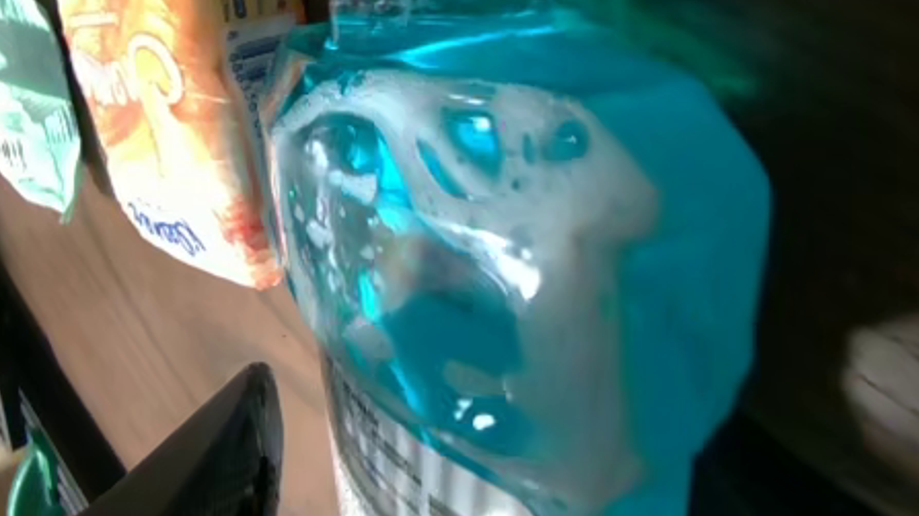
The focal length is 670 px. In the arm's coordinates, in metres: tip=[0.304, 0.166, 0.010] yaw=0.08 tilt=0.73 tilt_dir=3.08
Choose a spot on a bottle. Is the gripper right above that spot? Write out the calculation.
Bottle: pixel (502, 212)
Where the gripper would land: (432, 410)
Gap right in the image: about 0.020 m
Gap up in the image: about 0.042 m
Image right, in the arm's axes = (cos(yaw), sin(yaw)) = (cos(0.08), sin(0.08)) = (0.997, 0.080)
Image up, in the arm's axes = (-sin(yaw), cos(yaw)) = (-0.080, 0.997)
Move = gap right * image right + gap up * image up = 0.020 * (0.997, 0.080) + 0.042 * (-0.080, 0.997) = (0.017, 0.043) m
Goal = tip + move = (0.304, 0.166) + (0.017, 0.043) = (0.321, 0.209) m
Distance to move = sqrt(0.017^2 + 0.043^2) = 0.046 m
Lined up (within 0.02 m)? 0.046 >= 0.02, so no
